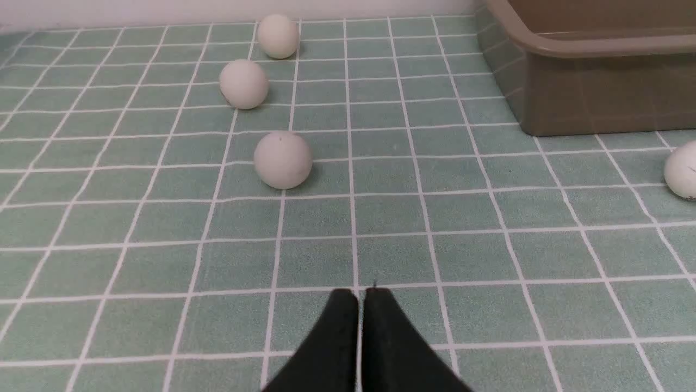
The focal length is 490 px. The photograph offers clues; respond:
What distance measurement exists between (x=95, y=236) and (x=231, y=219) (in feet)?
0.273

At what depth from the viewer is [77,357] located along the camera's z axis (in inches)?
9.81

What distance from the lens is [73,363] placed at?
0.811 ft

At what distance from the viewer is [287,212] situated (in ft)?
1.063

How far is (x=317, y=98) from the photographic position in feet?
1.394

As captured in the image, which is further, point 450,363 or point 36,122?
point 36,122

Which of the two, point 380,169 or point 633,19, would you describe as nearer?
point 380,169

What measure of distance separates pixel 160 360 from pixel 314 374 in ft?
0.652

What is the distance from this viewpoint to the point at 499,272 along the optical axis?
287 mm

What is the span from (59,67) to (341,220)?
33.2cm

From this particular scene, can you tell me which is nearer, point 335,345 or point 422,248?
point 335,345

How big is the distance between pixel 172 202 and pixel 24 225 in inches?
3.59

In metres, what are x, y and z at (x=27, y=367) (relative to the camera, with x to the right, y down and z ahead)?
(-0.161, 0.082, 0.245)

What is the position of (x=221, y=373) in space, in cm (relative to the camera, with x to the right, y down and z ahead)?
(-6.4, 8.4, 24.3)

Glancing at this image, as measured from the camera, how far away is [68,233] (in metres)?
0.311

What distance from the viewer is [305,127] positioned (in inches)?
15.47

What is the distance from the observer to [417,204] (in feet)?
1.075

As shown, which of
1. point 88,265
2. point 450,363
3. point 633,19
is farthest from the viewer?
point 633,19

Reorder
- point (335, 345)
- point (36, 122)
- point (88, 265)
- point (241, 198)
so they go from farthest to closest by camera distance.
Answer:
point (36, 122)
point (241, 198)
point (88, 265)
point (335, 345)

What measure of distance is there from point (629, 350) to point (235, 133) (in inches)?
11.82

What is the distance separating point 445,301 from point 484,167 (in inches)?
4.83

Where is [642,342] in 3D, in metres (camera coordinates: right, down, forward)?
(0.151, 0.072, 0.254)

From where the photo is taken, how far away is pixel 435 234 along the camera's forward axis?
0.308 meters
